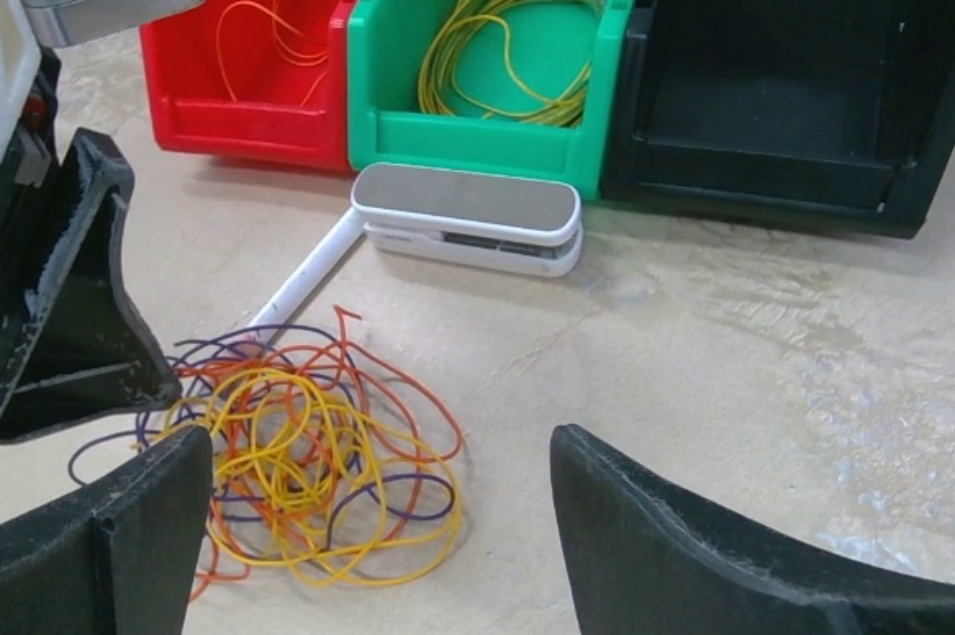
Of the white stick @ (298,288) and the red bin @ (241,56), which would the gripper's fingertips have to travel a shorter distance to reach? white stick
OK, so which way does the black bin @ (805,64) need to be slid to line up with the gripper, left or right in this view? left
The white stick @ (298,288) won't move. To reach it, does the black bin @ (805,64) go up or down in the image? down
